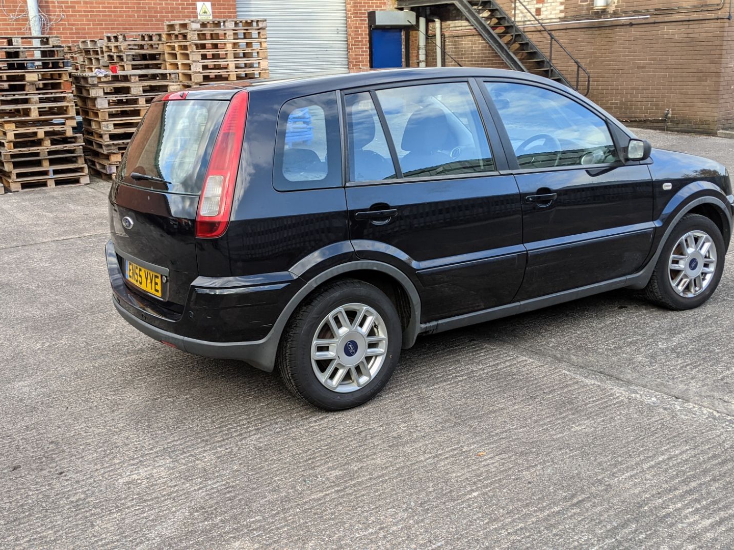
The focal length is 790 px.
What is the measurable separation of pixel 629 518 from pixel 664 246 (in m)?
2.62

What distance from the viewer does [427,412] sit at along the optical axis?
13.2ft

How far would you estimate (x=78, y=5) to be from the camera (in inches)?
586

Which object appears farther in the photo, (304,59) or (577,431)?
(304,59)

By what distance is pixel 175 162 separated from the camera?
13.0 feet

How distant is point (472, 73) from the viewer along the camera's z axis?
4.52 metres

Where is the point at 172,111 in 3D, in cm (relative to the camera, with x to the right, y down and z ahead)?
(-104, -87, 419)

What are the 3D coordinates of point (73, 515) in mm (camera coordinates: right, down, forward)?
(-1189, 974, 3183)

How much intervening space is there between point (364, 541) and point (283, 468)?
677 millimetres

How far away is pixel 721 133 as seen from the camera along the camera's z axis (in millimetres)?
15536

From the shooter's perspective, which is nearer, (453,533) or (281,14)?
(453,533)

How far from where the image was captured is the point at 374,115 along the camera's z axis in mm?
4102

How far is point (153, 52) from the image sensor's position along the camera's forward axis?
11.4 m

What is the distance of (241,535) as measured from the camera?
9.91 feet

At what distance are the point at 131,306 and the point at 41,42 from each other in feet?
26.8

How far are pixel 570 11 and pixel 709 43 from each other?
11.3 ft

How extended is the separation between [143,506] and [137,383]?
1354 millimetres

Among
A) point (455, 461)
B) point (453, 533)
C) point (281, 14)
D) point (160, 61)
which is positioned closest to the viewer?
point (453, 533)

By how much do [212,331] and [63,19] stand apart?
516 inches

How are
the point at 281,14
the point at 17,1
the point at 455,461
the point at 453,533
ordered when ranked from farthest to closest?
the point at 281,14, the point at 17,1, the point at 455,461, the point at 453,533

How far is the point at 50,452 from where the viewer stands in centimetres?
370

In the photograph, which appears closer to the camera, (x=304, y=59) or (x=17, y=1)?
(x=17, y=1)

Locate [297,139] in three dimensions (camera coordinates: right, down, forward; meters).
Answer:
(-0.34, -0.66, 3.84)
